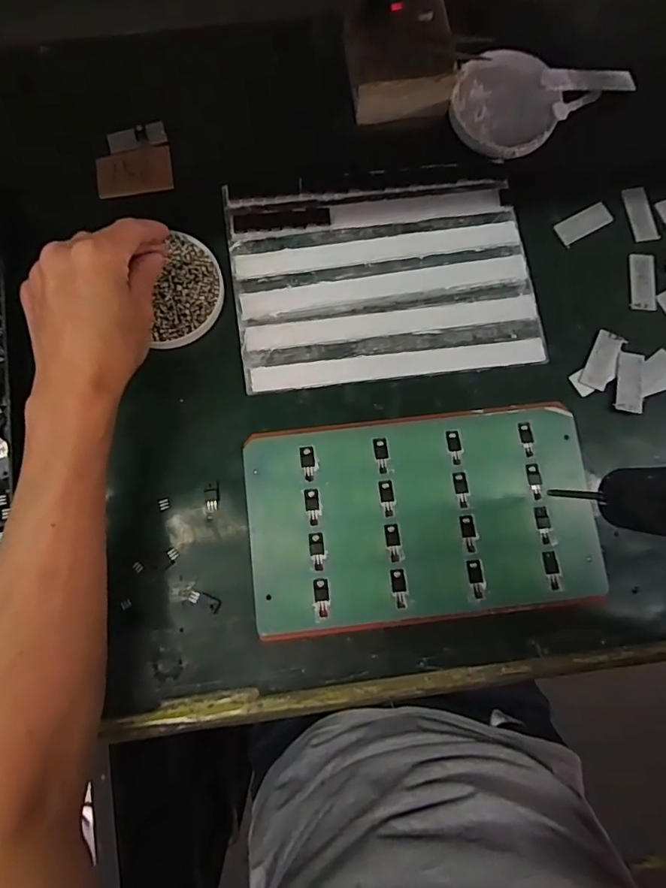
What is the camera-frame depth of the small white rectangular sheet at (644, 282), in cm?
43.5
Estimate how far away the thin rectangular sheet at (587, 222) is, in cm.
44.5
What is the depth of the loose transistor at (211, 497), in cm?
39.2
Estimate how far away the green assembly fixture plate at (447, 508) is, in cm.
38.2
